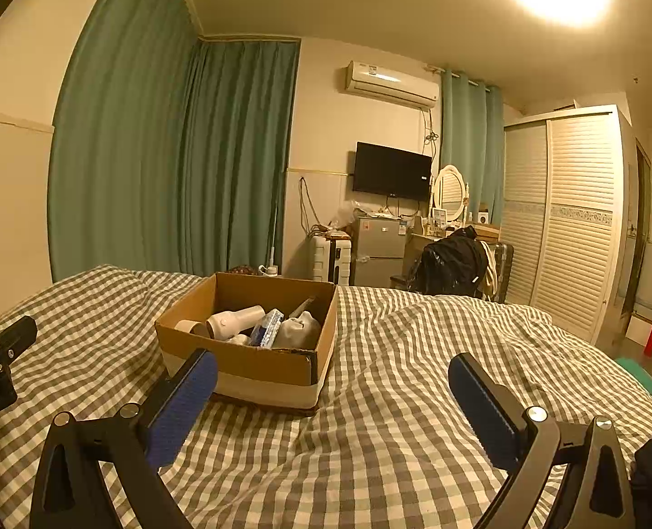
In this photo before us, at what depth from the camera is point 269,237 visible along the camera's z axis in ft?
7.957

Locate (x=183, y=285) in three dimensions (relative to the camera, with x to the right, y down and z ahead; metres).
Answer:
(-0.340, 0.048, 0.605)

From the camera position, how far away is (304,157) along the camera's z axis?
2272mm

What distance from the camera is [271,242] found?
242.7cm

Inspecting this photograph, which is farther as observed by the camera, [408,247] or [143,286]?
[408,247]

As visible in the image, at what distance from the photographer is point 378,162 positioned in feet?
7.537

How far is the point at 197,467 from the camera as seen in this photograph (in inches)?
8.46

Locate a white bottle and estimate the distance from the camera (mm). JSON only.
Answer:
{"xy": [237, 321], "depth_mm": 417}

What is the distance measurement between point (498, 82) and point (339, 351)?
131.34 inches

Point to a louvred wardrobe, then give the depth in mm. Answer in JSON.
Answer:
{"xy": [562, 221], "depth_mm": 1794}

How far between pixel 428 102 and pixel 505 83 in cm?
108.8

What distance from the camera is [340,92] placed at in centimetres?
219.3

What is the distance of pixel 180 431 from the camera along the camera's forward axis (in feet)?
0.235

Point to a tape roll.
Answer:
(189, 328)

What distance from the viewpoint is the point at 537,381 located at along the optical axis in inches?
13.45

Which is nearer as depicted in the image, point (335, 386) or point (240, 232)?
point (335, 386)

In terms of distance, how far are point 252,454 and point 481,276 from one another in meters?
1.445

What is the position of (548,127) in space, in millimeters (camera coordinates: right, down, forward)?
(2102, -1340, 1803)

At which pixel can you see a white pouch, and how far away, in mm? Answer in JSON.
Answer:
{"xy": [300, 330], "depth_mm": 389}

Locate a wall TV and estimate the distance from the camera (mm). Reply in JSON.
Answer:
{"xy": [391, 171], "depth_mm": 2334}

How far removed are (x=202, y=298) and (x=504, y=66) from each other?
3078mm

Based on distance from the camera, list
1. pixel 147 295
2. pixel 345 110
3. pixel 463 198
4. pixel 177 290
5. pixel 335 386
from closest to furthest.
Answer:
pixel 335 386 → pixel 147 295 → pixel 177 290 → pixel 345 110 → pixel 463 198

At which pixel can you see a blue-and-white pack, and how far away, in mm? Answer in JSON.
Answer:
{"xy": [269, 328], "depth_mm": 376}
